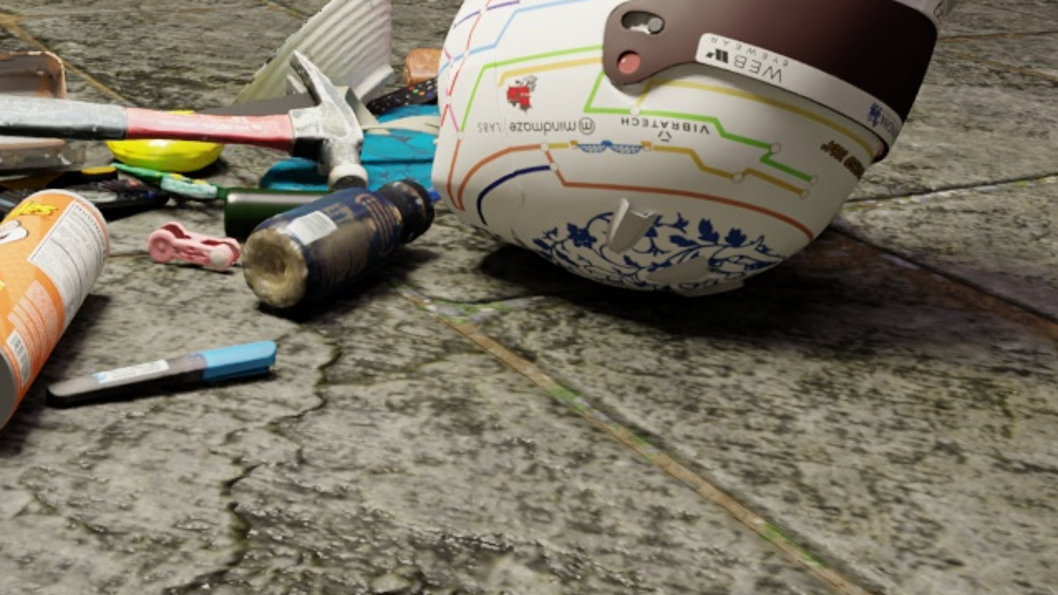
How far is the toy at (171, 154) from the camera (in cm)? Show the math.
Opposite edges: (106, 146), (222, 151)
Physical size ≈ 8.8 cm
Apparent size = √((222 − 106)² + (151 − 146)²) = 116 px
Focal length ≈ 1520 px
Depth = focal length × physical size / apparent size = 1520 × 8.8 / 116 = 115.3 cm
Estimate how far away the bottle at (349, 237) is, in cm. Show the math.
Opposite edges: (248, 287), (428, 189)
Physical size ≈ 12.5 cm
Apparent size = √((428 − 248)² + (287 − 189)²) = 205 px
Depth = focal length × physical size / apparent size = 1520 × 12.5 / 205 = 92.7 cm
